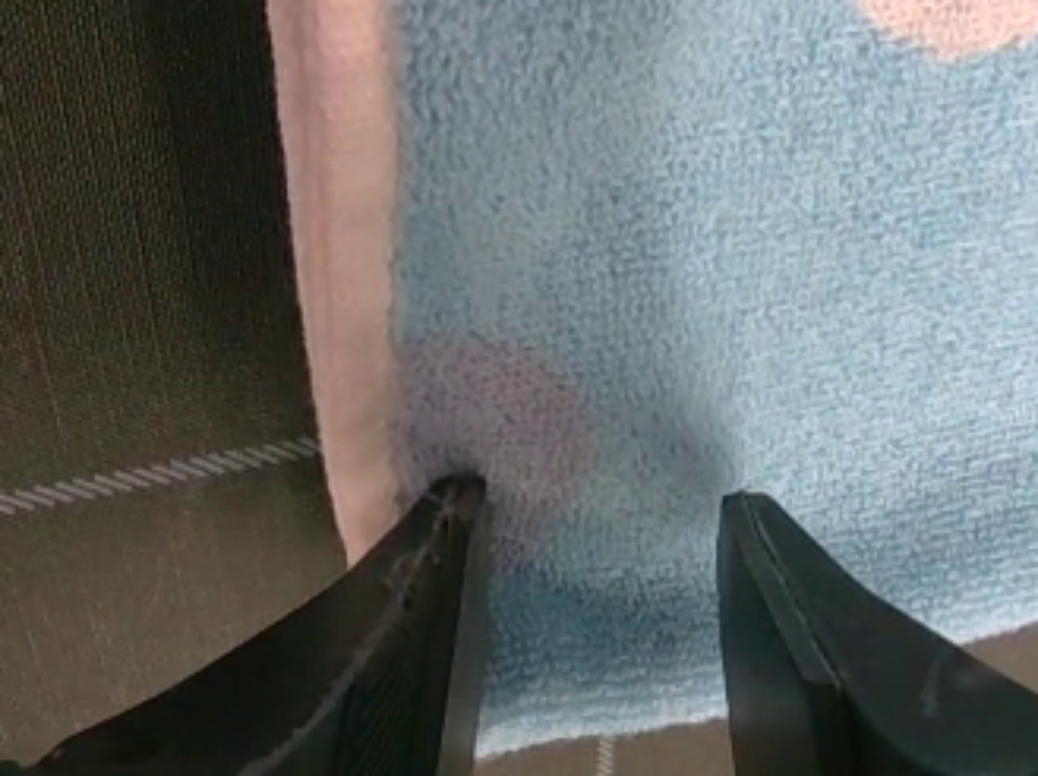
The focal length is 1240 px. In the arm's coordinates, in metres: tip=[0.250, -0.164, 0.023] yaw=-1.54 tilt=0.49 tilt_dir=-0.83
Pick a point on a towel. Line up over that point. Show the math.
Towel: pixel (992, 80)
Where the gripper would land: (597, 511)
Offset right in the image ≈ 0.047 m
Offset up in the image ≈ 0.049 m
Image right, in the arm's axes = (cos(yaw), sin(yaw)) = (cos(-1.54), sin(-1.54)) = (0.031, -1.000)
Image up, in the arm's axes = (-sin(yaw), cos(yaw)) = (1.000, 0.031)
Move = offset right * image right + offset up * image up = 0.047 * (0.031, -1.000) + 0.049 * (1.000, 0.031) = (0.050, -0.045) m
Goal = tip + move = (0.250, -0.164) + (0.050, -0.045) = (0.300, -0.209) m
Length of the move = sqrt(0.050^2 + (-0.045)^2) = 0.067 m
Lined up before the move (within 0.02 m)? 0.067 >= 0.02, so no
